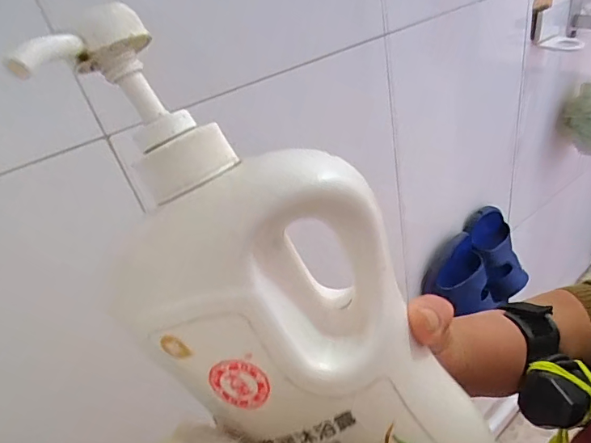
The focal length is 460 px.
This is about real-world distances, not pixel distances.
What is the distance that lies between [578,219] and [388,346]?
1449 millimetres

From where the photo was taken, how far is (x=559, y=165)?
1.187 metres

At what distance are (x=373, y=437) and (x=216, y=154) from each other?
0.423 ft

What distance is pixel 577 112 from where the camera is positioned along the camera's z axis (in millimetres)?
784

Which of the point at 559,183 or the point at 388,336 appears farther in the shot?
the point at 559,183

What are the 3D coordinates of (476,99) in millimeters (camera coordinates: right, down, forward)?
(413, -276, 999)

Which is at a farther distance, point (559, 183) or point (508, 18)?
point (559, 183)

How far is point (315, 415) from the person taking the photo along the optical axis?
177 millimetres

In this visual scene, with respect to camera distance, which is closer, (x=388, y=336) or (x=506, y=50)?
(x=388, y=336)

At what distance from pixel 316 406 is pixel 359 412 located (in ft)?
0.059

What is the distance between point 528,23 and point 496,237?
37.3 cm

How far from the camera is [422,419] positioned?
0.188m

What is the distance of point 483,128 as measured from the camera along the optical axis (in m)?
1.093

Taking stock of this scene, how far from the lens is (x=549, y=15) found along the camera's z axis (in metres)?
0.679

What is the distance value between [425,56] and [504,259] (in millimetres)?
420

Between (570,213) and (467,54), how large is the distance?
78.2cm

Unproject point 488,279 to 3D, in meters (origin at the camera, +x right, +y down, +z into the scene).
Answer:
(0.331, 0.100, 0.727)

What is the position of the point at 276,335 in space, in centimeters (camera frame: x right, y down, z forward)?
(-0.6, 4.3, 17.1)

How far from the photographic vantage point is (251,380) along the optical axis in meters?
0.175

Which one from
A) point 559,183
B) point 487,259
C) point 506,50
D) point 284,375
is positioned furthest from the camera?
point 559,183

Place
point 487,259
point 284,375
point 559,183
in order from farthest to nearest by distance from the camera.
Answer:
point 559,183, point 487,259, point 284,375

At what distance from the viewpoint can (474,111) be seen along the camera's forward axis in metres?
1.038

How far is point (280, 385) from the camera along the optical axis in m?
0.175
